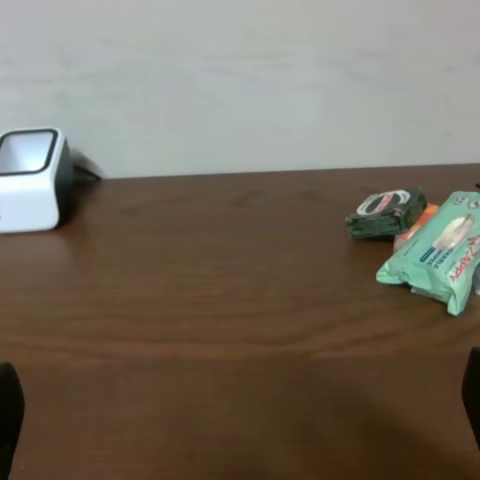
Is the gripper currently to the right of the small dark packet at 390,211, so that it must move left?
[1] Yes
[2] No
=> 2
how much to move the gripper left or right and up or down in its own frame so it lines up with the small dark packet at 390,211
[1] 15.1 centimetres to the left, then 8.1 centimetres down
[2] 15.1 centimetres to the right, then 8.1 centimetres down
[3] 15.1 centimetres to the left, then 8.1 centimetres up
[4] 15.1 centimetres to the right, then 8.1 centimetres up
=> 2
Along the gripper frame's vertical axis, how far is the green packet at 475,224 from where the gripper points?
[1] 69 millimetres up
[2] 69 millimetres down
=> 2
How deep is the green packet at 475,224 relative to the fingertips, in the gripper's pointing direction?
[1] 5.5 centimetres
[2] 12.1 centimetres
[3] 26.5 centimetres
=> 3
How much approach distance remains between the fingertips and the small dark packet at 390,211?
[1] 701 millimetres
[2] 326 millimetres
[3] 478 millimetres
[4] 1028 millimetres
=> 2
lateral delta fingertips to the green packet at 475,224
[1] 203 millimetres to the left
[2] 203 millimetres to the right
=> 2
